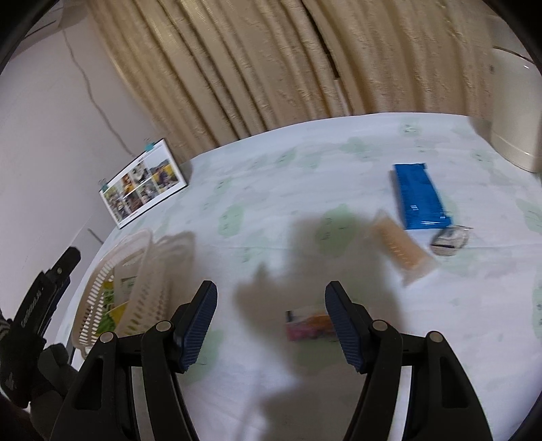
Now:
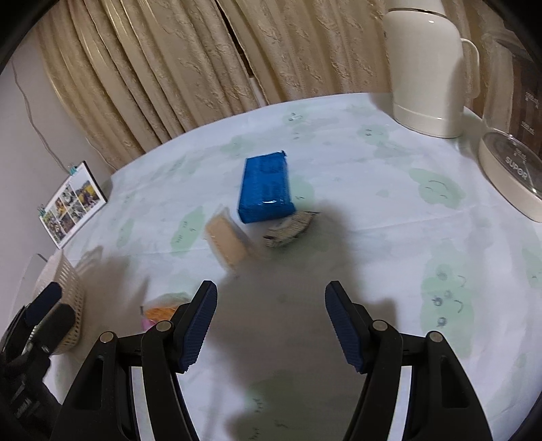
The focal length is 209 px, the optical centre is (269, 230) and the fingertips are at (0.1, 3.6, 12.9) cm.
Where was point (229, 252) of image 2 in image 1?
[413, 256]
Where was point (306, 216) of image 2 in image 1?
[464, 229]
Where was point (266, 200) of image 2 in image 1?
[431, 210]
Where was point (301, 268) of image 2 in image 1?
[466, 276]
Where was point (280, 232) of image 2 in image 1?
[454, 242]
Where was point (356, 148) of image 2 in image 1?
[475, 172]
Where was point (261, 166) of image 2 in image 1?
[414, 175]
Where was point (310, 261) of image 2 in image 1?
[469, 270]
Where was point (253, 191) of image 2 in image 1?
[417, 199]
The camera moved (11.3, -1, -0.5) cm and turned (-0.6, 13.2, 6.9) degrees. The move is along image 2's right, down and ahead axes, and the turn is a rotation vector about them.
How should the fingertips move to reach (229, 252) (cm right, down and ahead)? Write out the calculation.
In image 1: (413, 256)
Lens distortion: too large to triangulate
Depth ≈ 16.1 cm
Right of the camera ≈ -3.2 cm
Down from the camera ≈ 1.8 cm
From the fingertips = (right, down, depth) - fingertips = (-3.2, 1.8, 16.1) - (0.1, 3.6, 12.9) = (-3.3, -1.8, 3.2) cm
Between the fingers? no
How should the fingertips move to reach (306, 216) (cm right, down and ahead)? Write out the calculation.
In image 1: (464, 229)
Lens distortion: too large to triangulate
Depth ≈ 16.8 cm
Right of the camera = (x - centre x) · depth / focal length = (306 - 269) · 16.8 / 209 = 3.0 cm
Down from the camera = (y - centre y) · depth / focal length = (216 - 230) · 16.8 / 209 = -1.1 cm
From the fingertips = (right, down, depth) - fingertips = (3.0, -1.1, 16.8) - (0.1, 3.6, 12.9) = (2.9, -4.7, 3.9) cm
Between the fingers? no
